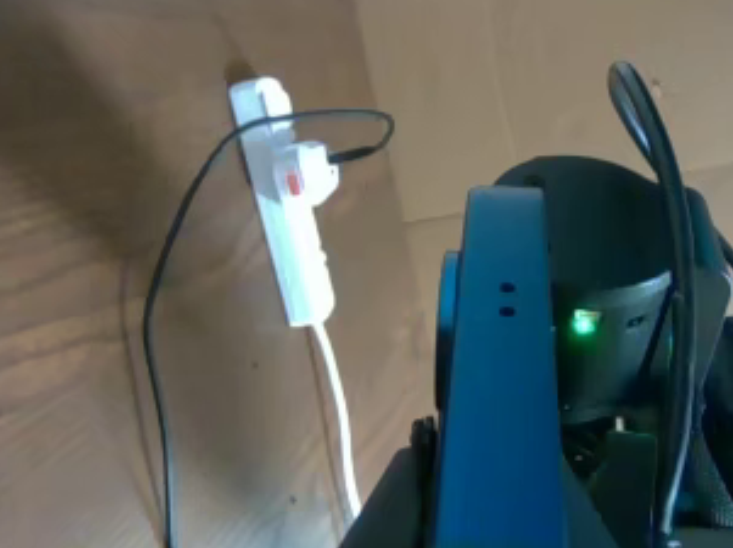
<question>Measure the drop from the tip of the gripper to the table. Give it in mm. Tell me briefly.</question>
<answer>The drop is 257 mm.</answer>
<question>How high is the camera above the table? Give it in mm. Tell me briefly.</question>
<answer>The camera is at 279 mm.</answer>
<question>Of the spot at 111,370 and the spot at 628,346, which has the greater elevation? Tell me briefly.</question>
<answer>It's the spot at 628,346.</answer>
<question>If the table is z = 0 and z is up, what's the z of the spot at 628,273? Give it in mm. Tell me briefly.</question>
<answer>It's 280 mm up.</answer>
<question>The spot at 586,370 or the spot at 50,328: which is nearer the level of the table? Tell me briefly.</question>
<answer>It's the spot at 50,328.</answer>
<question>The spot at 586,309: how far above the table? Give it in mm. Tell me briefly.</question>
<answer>It's 268 mm up.</answer>
